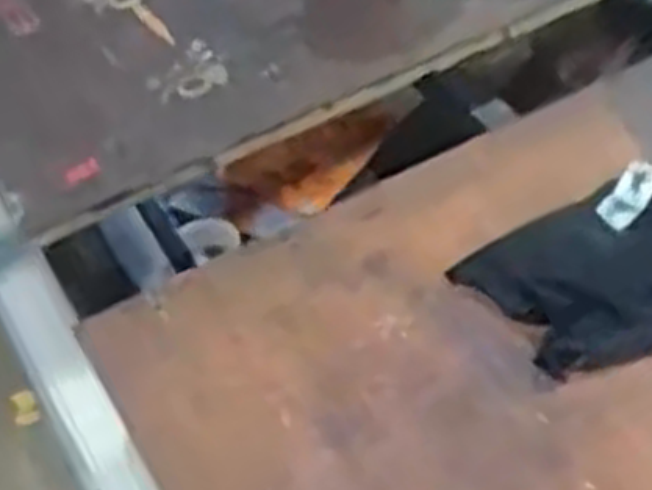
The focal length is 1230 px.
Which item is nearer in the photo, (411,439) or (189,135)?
(411,439)

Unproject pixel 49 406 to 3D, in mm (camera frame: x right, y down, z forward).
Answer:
(-461, 268, 2056)

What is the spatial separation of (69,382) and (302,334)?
1.28 m

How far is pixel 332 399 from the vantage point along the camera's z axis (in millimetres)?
817

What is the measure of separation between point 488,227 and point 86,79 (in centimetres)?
39.3

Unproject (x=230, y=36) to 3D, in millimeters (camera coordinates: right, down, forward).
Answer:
(-91, -198, 1164)

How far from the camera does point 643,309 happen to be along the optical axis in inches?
32.72

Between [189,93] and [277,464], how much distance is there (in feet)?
1.31

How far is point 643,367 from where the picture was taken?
81.2 cm

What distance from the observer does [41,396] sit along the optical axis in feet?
6.77

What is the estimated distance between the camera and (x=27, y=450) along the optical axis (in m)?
2.12

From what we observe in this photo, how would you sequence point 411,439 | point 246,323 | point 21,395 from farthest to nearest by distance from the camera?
point 21,395
point 246,323
point 411,439

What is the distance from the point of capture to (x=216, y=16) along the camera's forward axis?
1.18 m

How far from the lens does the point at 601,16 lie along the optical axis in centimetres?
251.7

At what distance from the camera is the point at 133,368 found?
2.801ft

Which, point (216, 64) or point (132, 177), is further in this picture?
point (216, 64)

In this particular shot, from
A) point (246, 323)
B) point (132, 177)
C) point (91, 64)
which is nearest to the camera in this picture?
point (246, 323)

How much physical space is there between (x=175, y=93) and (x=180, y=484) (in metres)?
0.40

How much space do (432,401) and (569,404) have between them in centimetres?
9.0

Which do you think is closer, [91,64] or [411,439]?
[411,439]

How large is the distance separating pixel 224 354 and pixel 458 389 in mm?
164

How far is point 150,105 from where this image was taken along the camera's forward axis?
105.4cm

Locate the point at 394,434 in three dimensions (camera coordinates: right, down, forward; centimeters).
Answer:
(4.4, 12.2, 79.1)
